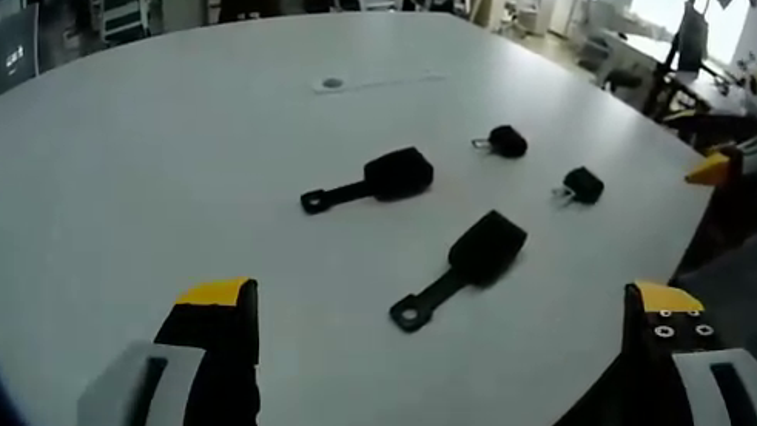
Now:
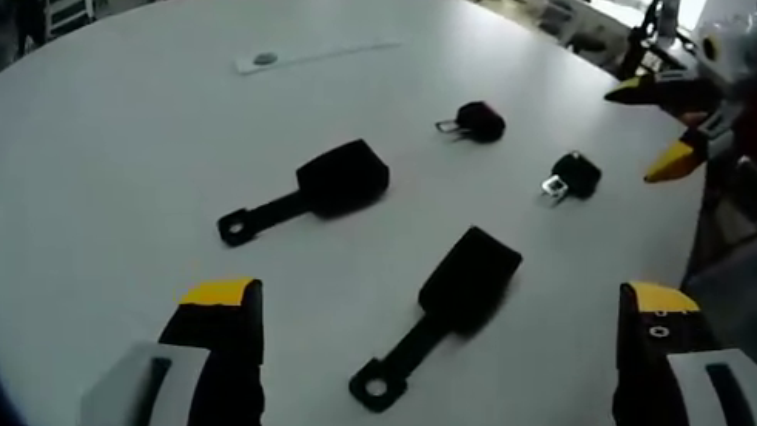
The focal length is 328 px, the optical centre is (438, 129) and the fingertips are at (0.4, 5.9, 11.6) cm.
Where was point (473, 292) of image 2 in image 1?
[488, 255]
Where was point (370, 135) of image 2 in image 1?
[420, 144]
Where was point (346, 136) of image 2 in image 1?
[401, 144]
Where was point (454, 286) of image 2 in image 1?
[474, 249]
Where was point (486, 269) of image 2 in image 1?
[500, 240]
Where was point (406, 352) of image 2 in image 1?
[435, 292]
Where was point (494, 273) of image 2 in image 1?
[506, 244]
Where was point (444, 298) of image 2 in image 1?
[466, 257]
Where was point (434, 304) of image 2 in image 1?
[458, 261]
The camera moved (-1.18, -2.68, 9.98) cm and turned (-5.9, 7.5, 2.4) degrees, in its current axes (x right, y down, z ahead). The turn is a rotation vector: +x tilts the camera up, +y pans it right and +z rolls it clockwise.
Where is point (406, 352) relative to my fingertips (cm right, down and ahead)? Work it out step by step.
Match in image 1: (435, 292)
Lens distortion: too large to triangulate
Depth by eye ~ 17.7 cm
Right of the camera ~ -2.1 cm
Down from the camera ~ 14.5 cm
From the fingertips = (right, down, depth) - fingertips = (-2.1, 14.5, 17.7) - (0.4, 5.9, 11.6) = (-2.5, 8.6, 6.1) cm
Would the fingertips close on that exact spot? no
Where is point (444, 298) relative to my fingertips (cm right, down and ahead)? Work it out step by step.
Match in image 1: (466, 257)
Lens distortion: too large to triangulate
Depth by eye ~ 19.6 cm
Right of the camera ~ 0.4 cm
Down from the camera ~ 11.2 cm
From the fingertips = (right, down, depth) - fingertips = (0.4, 11.2, 19.6) - (0.4, 5.9, 11.6) = (0.0, 5.3, 8.0) cm
Would the fingertips close on that exact spot? no
